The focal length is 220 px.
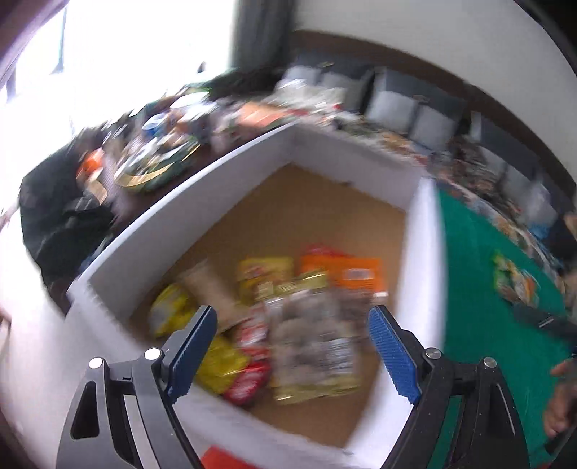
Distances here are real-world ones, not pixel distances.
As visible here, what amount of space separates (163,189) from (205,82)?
111.4 centimetres

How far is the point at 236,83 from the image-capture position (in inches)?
45.55

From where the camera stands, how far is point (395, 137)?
3.360 feet

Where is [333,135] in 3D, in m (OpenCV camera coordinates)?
(0.086, -0.228, 0.405)

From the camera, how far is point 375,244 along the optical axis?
1.120ft

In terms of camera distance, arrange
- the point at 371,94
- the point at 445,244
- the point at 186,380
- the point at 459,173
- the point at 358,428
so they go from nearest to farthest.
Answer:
the point at 186,380 → the point at 358,428 → the point at 445,244 → the point at 459,173 → the point at 371,94

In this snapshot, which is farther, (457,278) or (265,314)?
(457,278)

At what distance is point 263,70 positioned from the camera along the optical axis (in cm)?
124.1

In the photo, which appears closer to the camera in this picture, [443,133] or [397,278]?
[397,278]

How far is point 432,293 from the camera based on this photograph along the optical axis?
19.3 cm

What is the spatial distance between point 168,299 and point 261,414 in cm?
15.6

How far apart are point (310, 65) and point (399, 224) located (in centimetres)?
135.4

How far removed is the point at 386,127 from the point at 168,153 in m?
1.184

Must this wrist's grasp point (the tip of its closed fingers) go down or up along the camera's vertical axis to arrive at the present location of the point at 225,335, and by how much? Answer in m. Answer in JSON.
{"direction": "down", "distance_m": 0.057}

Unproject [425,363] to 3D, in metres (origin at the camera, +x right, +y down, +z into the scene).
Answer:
(0.050, 0.043, 0.063)

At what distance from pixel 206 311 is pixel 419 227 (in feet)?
1.121

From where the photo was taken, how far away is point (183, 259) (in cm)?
26.8

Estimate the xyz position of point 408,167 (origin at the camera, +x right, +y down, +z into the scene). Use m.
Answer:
(0.233, -0.158, 0.372)

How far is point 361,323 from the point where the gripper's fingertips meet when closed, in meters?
0.146

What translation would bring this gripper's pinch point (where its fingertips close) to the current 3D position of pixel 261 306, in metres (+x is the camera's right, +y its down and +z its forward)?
(-0.030, 0.027, 0.098)

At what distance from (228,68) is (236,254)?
169.8 cm

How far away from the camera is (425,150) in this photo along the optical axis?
101.2 cm

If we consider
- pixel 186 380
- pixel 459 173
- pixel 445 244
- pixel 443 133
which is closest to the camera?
pixel 186 380

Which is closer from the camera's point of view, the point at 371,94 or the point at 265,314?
the point at 265,314

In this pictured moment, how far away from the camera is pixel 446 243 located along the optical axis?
1.256ft

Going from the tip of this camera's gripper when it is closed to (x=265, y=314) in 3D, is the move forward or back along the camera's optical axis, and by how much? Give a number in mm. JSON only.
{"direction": "forward", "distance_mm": 88}

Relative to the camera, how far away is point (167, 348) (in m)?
0.070
